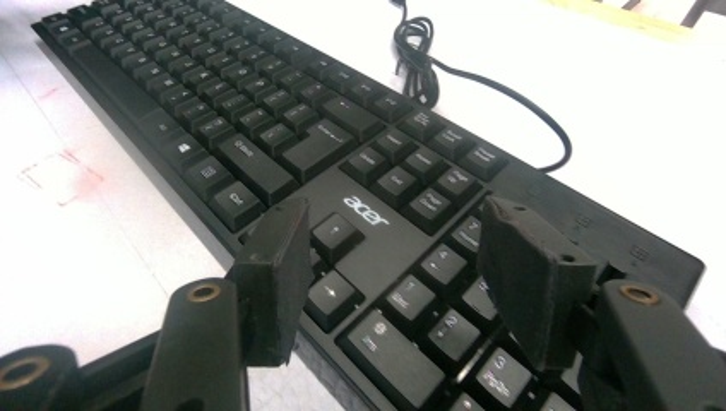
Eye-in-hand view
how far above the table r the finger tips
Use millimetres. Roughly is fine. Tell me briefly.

The drop is 53mm.

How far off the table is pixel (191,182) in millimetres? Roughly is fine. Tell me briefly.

Its height is 18mm.

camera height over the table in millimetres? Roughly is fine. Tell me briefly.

The camera is at 143mm.

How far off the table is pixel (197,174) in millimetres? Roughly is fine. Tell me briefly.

It's 19mm up.

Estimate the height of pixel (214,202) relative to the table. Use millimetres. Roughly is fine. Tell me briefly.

It's 19mm up.

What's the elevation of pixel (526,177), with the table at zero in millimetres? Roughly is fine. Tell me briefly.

Its height is 21mm.

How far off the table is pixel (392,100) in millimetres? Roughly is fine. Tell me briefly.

Its height is 25mm.

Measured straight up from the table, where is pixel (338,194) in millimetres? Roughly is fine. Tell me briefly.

It's 18mm up.

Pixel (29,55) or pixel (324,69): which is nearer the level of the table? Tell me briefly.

It's pixel (29,55).

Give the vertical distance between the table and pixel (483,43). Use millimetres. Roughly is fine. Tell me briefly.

It's 0mm up.

